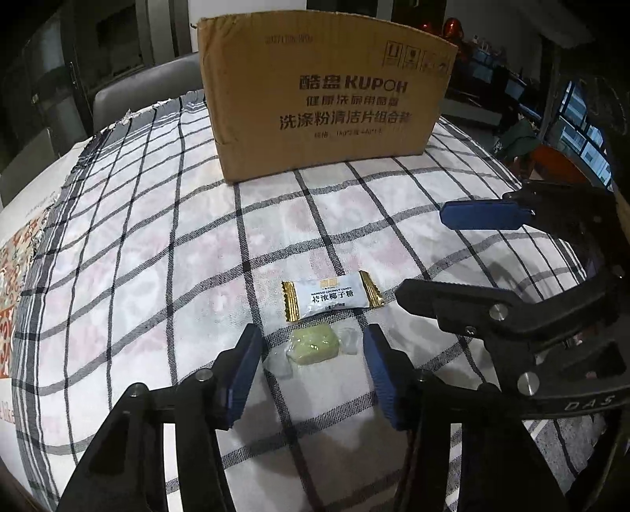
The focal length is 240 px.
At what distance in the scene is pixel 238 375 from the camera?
0.263 feet

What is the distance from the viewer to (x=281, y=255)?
0.543 ft

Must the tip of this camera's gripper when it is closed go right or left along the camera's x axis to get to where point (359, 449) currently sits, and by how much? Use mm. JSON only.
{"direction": "right", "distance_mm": 26}

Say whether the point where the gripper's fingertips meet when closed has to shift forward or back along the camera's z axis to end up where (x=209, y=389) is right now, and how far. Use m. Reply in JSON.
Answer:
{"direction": "back", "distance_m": 0.062}

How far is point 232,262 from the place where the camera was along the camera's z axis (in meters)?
0.16

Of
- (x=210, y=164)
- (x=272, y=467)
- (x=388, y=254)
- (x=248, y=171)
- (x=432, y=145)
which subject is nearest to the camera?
(x=272, y=467)

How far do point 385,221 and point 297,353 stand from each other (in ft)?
0.41

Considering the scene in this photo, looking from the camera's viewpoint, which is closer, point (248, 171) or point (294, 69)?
point (294, 69)

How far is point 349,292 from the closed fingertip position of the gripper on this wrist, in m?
0.03

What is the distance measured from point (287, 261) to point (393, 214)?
0.324 ft

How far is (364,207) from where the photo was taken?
0.20 m

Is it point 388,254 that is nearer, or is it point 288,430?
point 288,430

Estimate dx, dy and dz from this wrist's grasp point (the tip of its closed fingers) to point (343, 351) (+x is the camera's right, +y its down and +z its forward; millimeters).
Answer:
(18, 13, 1)

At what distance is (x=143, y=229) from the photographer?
6.95 inches

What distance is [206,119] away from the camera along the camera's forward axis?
0.30 m

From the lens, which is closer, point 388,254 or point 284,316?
point 284,316

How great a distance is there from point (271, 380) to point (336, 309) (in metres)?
0.06

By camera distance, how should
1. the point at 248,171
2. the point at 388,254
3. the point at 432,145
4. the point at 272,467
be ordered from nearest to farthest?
1. the point at 272,467
2. the point at 388,254
3. the point at 248,171
4. the point at 432,145

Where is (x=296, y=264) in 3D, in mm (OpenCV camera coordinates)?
(-10, -2, 162)

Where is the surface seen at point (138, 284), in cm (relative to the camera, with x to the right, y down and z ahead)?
(-13.0, 1.3, 14.7)

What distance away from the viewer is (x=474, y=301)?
0.238ft

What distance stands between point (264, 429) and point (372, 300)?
0.321 ft

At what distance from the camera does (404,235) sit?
0.596 feet

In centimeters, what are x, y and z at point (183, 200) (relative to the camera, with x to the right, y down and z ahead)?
(-11.9, -6.2, 19.5)

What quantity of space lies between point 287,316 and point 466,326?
0.10 meters

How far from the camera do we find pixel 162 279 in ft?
0.49
